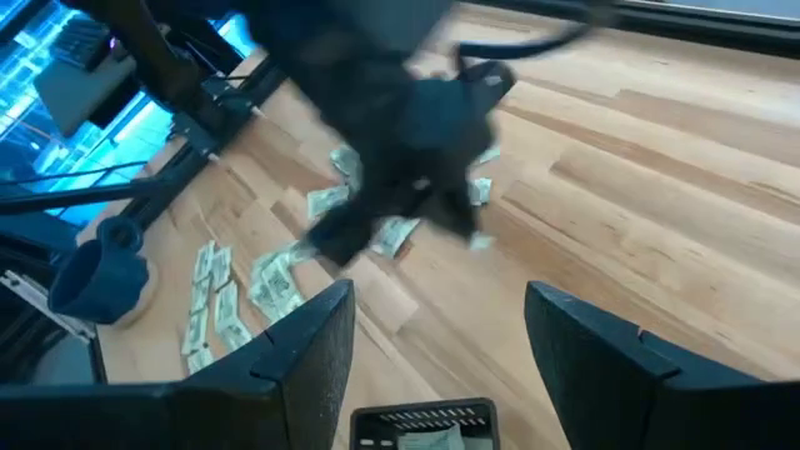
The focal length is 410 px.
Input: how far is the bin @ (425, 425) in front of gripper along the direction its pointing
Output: 14.2 cm
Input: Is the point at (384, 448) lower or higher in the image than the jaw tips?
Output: lower
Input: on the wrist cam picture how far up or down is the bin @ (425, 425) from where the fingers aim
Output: down by 19.7 cm
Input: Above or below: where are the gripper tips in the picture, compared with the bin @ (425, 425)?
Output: above
